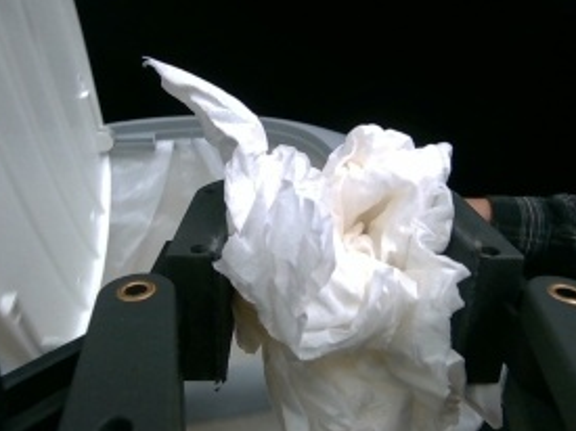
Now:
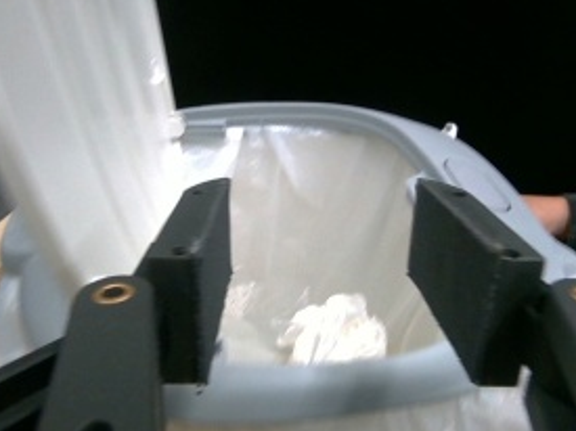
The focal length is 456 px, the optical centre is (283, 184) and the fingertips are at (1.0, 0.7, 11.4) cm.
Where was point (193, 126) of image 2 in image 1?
[122, 140]
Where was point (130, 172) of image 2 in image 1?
[53, 189]
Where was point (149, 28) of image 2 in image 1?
[74, 45]
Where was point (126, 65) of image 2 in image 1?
[47, 81]
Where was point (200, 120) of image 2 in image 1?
[128, 134]
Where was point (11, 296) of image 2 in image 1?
out of view
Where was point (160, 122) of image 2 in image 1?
[87, 137]
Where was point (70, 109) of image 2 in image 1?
out of view
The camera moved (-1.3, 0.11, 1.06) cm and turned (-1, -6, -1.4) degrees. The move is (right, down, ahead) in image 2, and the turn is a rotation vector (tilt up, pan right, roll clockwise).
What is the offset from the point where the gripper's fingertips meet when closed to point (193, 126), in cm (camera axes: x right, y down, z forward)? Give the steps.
Match in image 1: (122, 140)
Lens distortion: small
Corrected for the turn = (122, 140) rotated by (1, 6, 1.4) degrees = (175, 130)
Parallax in x = 175 - 193 = -18 px
Pixels from centre = 175 - 283 = -108 px
Depth = (focal length * move right - pixels from centre * move ahead) / parallax = (456 * (-1.3) - (-108) * 1.06) / (-18) = (-592.8 - (-114.48)) / (-18) = -478.32 / (-18) = 26.6 cm
Right of the camera = (x - centre x) * depth / focal length = (193 - 283) * 26.6 / 456 = -5.2 cm
Down from the camera = (y - centre y) * depth / focal length = (126 - 184) * 26.6 / 456 = -3.4 cm
From the fingertips = (right, down, depth) - fingertips = (-5.2, -3.4, 26.6) - (1.0, 0.7, 11.4) = (-6.2, -4.1, 15.2) cm
Would closing now pinch that exact spot? no
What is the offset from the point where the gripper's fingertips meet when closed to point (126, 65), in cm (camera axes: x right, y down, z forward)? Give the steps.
Match in image 1: (47, 81)
Lens distortion: small
Corrected for the turn = (47, 81) rotated by (1, 6, 1.4) degrees = (106, 73)
Parallax in x = 106 - 126 = -20 px
Pixels from centre = 106 - 283 = -177 px
Depth = (focal length * move right - pixels from centre * move ahead) / parallax = (456 * (-1.3) - (-177) * 1.06) / (-20) = (-592.8 - (-187.62)) / (-20) = -405.18 / (-20) = 20.3 cm
Right of the camera = (x - centre x) * depth / focal length = (126 - 283) * 20.3 / 456 = -7.0 cm
Down from the camera = (y - centre y) * depth / focal length = (65 - 184) * 20.3 / 456 = -5.3 cm
From the fingertips = (right, down, depth) - fingertips = (-7.0, -5.3, 20.3) - (1.0, 0.7, 11.4) = (-8.0, -6.0, 8.9) cm
Would closing now pinch that exact spot? no
